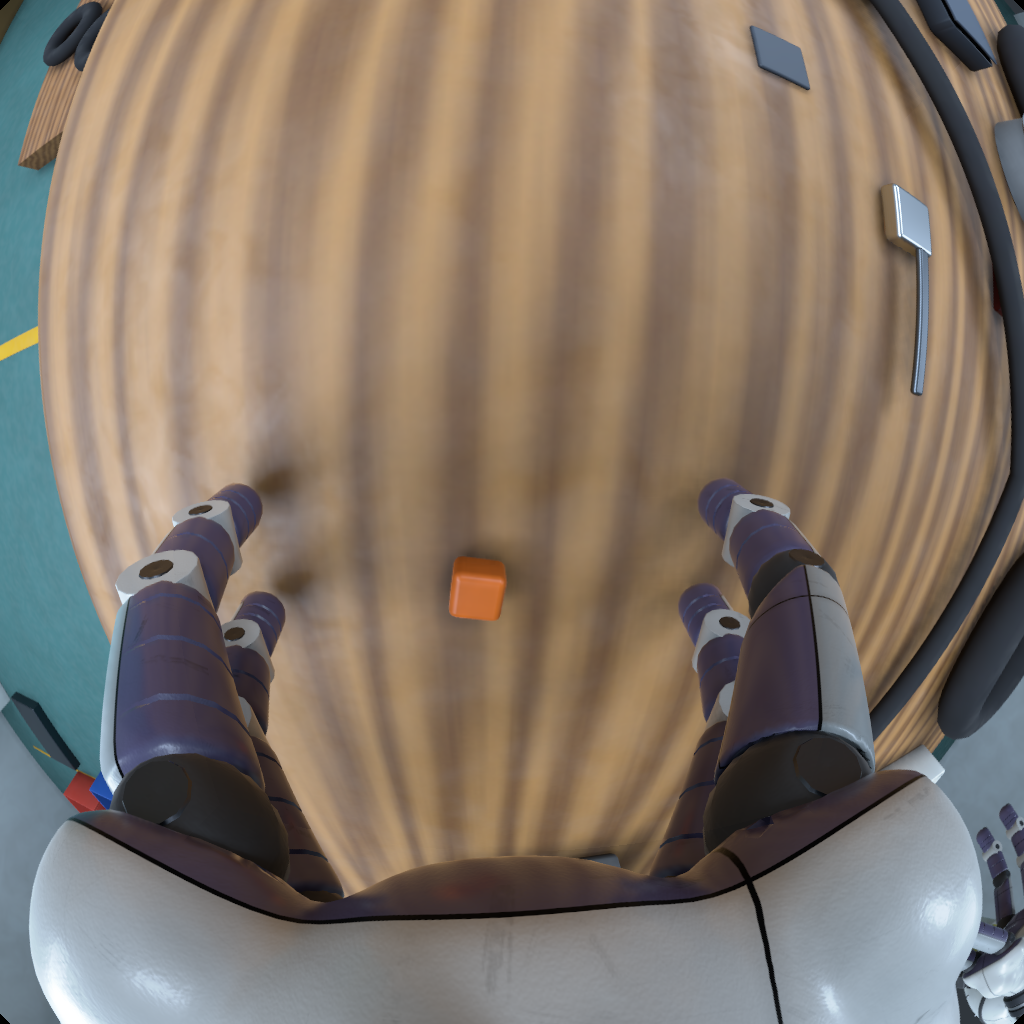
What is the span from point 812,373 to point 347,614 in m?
0.297

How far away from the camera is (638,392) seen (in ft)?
0.638

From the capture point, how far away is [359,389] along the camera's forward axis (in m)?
0.184

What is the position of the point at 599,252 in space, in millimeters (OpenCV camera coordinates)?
(40, -118, 169)

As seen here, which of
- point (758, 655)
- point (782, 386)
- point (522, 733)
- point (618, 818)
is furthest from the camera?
point (618, 818)

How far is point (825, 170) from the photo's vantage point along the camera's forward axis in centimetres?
14.9

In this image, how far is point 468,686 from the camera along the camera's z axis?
0.250 meters

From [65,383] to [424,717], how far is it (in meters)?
0.325

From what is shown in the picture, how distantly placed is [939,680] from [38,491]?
2501 mm

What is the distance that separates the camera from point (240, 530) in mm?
155

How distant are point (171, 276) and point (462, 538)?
212 millimetres

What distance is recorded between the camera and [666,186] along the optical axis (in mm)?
157

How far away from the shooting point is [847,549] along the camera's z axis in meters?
0.241

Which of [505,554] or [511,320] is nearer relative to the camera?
[511,320]

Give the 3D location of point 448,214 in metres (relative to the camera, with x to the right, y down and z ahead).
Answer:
(-0.028, -0.132, 0.159)

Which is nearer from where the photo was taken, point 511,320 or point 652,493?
point 511,320

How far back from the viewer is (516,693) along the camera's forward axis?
10.05 inches

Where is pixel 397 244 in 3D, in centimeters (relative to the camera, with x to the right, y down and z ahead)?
(-5.1, -11.8, 16.2)

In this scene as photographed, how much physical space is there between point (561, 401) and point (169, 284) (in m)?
0.215

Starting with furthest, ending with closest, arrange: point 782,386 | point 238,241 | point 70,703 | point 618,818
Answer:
point 70,703 > point 618,818 > point 782,386 > point 238,241

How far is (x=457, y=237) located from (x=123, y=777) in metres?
0.208

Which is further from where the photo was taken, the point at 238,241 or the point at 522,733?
the point at 522,733

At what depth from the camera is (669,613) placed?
0.242m
